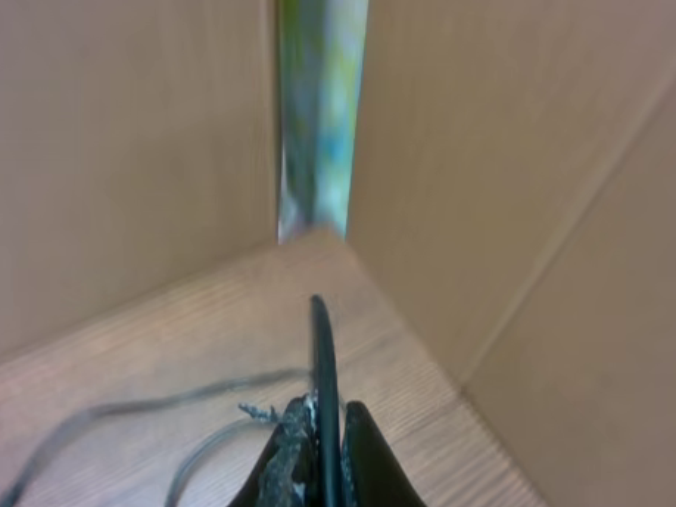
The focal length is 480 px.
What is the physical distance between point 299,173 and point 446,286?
22.1cm

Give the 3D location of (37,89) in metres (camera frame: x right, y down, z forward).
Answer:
(-0.194, -0.106, 0.304)

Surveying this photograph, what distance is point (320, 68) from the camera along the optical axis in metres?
0.447

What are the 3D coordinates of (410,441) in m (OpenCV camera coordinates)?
(0.066, 0.172, 0.439)

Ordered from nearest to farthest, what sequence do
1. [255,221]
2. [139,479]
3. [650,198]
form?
1. [650,198]
2. [139,479]
3. [255,221]

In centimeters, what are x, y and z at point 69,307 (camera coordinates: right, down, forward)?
(-26.0, 5.2, 46.1)

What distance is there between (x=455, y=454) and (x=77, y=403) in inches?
13.85

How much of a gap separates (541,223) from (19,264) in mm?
403

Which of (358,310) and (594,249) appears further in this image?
(358,310)

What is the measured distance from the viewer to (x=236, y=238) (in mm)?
524

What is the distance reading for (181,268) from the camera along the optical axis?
51.1cm

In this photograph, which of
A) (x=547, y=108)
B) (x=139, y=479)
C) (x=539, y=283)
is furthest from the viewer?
(x=139, y=479)

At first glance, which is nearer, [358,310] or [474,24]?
[474,24]

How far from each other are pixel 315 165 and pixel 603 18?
0.357 metres

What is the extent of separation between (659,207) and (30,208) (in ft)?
1.353

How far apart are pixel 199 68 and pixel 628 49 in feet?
0.910

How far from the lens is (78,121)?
0.334m

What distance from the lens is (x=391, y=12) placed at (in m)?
0.341

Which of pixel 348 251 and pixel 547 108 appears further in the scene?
pixel 348 251

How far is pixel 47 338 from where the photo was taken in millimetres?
473

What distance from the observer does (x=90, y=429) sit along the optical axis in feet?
1.408

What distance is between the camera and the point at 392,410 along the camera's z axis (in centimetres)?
45.4

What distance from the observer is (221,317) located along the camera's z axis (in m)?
0.503
